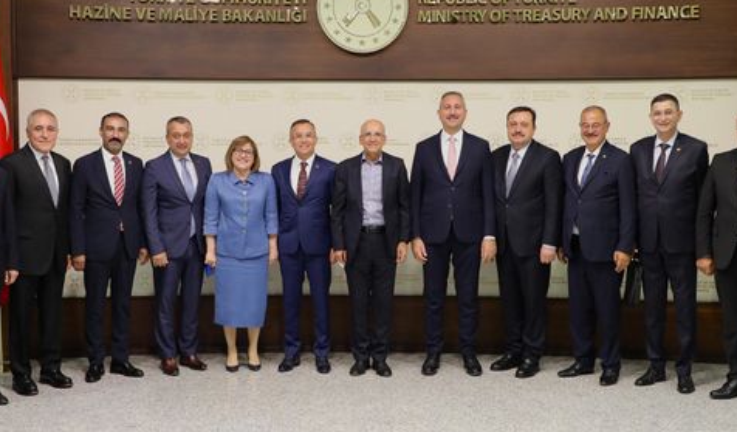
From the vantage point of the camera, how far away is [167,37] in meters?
5.59

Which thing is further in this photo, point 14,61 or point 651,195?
point 14,61

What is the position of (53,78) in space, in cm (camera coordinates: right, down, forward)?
(-214, -94, 550)

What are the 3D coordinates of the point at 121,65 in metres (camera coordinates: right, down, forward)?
(-1.70, -1.03, 5.56)

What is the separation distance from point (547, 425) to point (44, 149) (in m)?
3.14

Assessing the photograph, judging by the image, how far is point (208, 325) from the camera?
565cm

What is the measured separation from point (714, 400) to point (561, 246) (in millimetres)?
1217

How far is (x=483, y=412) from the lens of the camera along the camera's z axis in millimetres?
4085

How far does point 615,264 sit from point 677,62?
1.64m

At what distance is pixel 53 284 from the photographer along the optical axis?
184 inches

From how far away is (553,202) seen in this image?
4793 millimetres

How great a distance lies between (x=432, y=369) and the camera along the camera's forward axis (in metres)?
4.95

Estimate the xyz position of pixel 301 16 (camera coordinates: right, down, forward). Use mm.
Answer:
(-467, -1387, 5600)

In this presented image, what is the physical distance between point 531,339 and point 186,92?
2.88 m

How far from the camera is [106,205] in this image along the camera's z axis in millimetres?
4767

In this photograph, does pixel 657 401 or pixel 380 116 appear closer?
pixel 657 401

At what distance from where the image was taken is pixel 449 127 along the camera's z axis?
16.2 ft

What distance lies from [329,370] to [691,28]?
3.32 m

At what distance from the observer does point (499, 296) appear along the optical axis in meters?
5.69

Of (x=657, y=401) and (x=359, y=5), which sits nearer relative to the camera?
(x=657, y=401)

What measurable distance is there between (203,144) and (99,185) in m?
1.04
